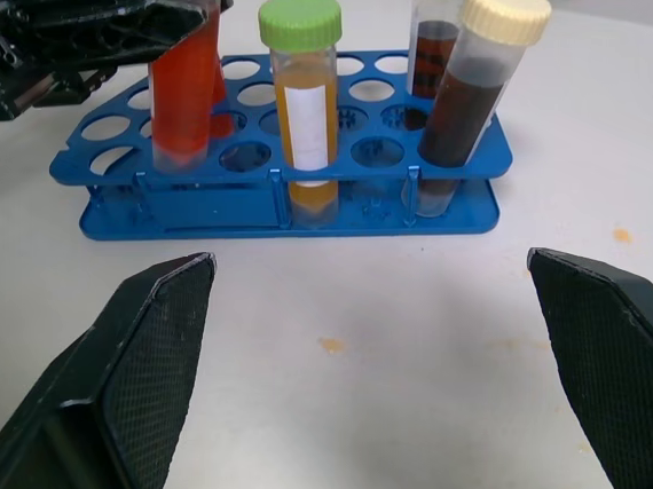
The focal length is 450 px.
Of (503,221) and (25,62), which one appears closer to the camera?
(25,62)

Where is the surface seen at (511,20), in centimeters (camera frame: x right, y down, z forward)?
(7.1, -8.6, 17.1)

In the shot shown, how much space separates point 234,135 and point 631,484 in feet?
0.78

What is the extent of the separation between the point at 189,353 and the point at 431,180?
0.598 ft

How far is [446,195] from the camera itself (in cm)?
24.7

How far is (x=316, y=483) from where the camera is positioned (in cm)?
17.9

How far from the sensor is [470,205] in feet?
0.86

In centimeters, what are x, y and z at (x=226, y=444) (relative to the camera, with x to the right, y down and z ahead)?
(-4.2, 8.5, 19.1)

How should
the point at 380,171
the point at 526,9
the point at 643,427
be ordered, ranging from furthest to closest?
the point at 380,171 → the point at 526,9 → the point at 643,427

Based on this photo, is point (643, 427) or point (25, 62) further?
point (25, 62)

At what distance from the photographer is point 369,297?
23.6 cm

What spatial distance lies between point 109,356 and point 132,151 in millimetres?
220

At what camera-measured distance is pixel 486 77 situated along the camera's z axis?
190 mm

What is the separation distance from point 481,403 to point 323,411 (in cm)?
6.9

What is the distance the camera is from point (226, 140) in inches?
10.12

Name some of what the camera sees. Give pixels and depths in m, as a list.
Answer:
- blue rack (276, 198): 0.243 m

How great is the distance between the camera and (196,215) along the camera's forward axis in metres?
0.26

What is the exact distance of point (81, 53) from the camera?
0.17 m
